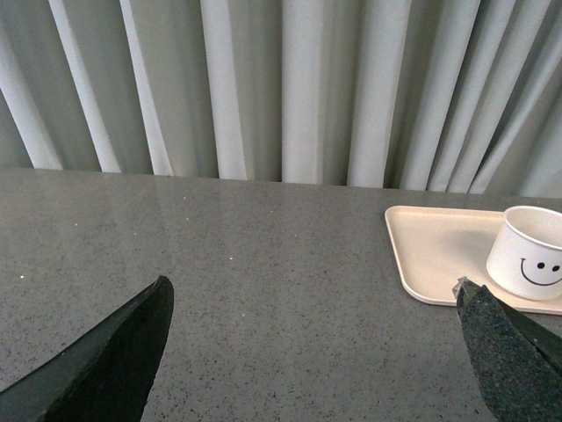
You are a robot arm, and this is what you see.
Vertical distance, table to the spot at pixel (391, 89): 19 cm
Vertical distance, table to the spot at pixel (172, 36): 26 cm
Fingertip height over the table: 23 cm
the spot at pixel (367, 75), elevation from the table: 21 cm
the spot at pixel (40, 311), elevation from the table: 0 cm
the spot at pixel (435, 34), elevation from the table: 27 cm
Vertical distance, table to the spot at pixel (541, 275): 5 cm
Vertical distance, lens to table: 30 cm
